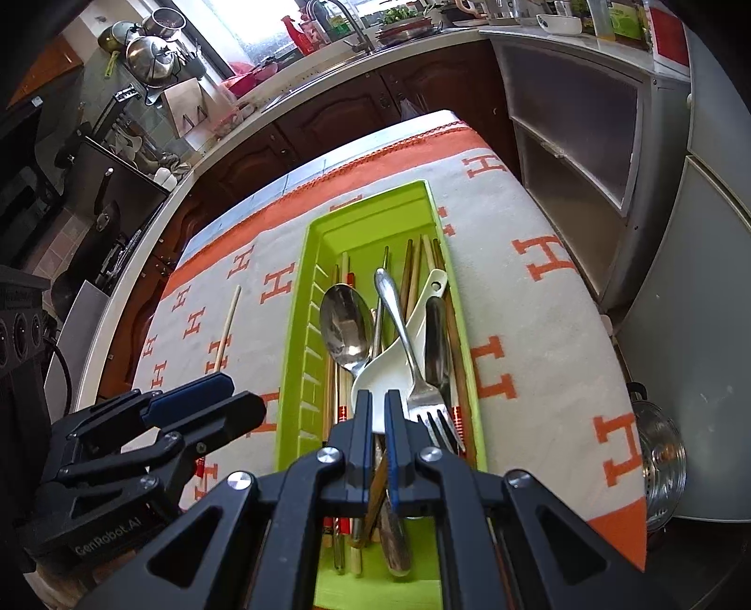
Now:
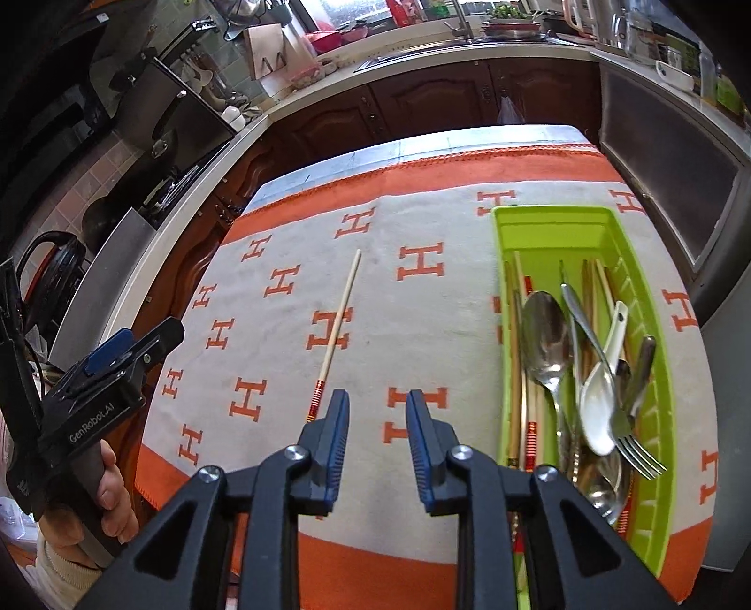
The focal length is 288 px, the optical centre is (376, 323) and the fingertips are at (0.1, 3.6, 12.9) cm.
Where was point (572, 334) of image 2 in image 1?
[377, 315]
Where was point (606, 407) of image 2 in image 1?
[411, 381]
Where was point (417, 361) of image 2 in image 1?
[268, 368]
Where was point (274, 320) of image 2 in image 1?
[188, 356]
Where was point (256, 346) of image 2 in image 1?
[178, 379]
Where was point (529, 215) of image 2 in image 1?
[349, 214]
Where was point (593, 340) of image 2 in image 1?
[398, 316]
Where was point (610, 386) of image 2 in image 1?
[410, 360]
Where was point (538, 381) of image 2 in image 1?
[344, 367]
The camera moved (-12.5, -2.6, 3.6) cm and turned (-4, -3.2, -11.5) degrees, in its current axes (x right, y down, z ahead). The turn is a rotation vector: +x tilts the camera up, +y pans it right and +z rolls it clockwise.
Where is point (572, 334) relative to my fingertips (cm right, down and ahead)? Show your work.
In image 1: (377, 315)
Lens distortion: too large to triangulate
Estimated depth ≈ 17.0 cm
Right of the camera ≈ 13.9 cm
Down from the camera ≈ 0.8 cm
From the fingertips = (right, down, depth) − fingertips = (13.9, 0.8, 17.0) − (0.1, 3.6, 12.9) = (13.8, -2.8, 4.1) cm
Would closing now pinch that exact spot? no
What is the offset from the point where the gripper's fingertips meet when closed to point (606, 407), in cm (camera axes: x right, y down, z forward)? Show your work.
In image 1: (411, 381)
Lens distortion: too large to triangulate
Estimated depth ≈ 13.2 cm
Right of the camera ≈ 14.4 cm
Down from the camera ≈ 5.3 cm
From the fingertips = (right, down, depth) − fingertips = (14.4, 5.3, 13.2) − (0.1, 3.6, 12.9) = (14.3, 1.7, 0.3) cm
Would closing now pinch that exact spot? no
